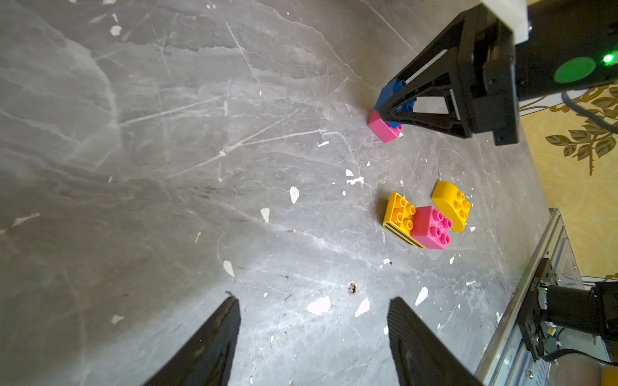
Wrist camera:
(1) the depth at the pink brick at pixel <384, 128>? [centimetres] Return JSON.
Solution: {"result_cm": 23.4}
(2) Does point <136, 98> sit beyond the 5.8 cm mark from the camera? Return JSON.
Solution: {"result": true}
(3) From this vantage point, how far off is point <326, 274>? [centimetres] Return JSON.
Solution: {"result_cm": 18.5}
